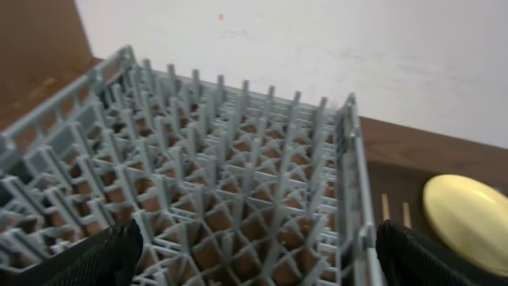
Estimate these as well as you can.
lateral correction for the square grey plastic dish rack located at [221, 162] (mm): left: 61
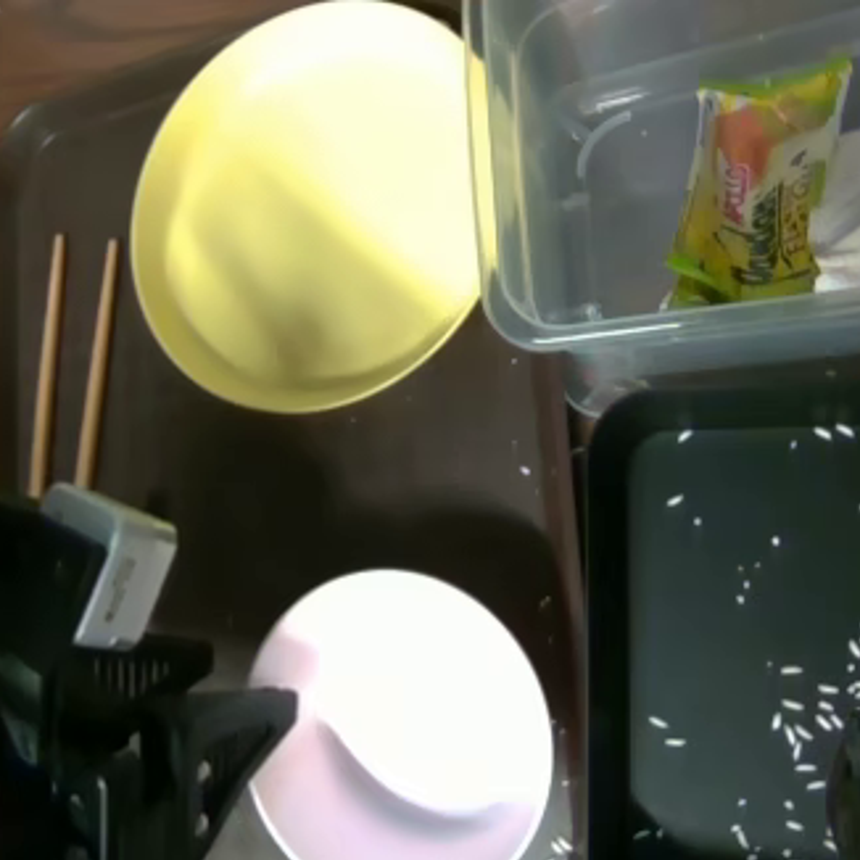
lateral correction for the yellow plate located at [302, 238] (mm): left: 45
